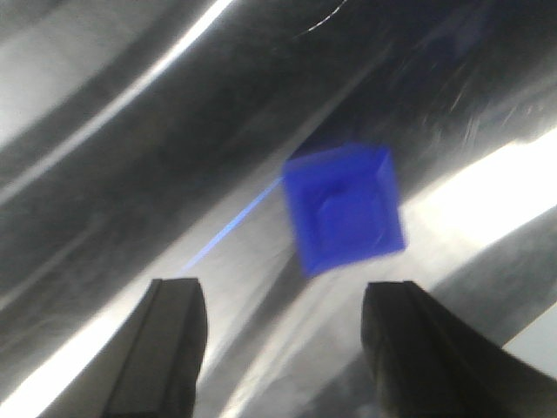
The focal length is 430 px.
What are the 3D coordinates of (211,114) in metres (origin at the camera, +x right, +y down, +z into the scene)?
(-0.036, -0.044, 0.235)

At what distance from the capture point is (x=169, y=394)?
0.074 metres

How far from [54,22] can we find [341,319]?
0.740 feet

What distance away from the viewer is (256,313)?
253 millimetres

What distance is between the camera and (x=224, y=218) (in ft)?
0.798

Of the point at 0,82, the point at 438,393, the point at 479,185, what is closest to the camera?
the point at 438,393

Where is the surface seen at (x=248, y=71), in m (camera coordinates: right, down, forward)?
(-0.016, -0.066, 0.234)

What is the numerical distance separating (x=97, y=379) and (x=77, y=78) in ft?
0.631

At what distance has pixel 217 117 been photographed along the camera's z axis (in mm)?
236

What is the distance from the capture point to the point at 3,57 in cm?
22.3

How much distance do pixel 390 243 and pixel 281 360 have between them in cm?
11.8

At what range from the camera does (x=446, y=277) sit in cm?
25.8

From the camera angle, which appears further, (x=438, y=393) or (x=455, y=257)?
(x=455, y=257)

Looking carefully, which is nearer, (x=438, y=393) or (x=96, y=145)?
(x=438, y=393)

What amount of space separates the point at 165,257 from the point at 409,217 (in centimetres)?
14.2

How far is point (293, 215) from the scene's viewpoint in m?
0.179

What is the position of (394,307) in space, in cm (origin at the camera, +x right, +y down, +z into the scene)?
(2.5, 2.4, 9.3)

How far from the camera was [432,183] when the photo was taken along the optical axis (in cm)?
24.9

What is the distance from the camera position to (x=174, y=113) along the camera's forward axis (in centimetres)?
23.4

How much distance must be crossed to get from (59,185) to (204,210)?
79 millimetres

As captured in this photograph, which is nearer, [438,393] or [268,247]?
[438,393]

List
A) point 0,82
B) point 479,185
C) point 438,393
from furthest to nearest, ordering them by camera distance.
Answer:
point 479,185
point 0,82
point 438,393

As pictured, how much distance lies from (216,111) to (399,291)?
16.5 centimetres
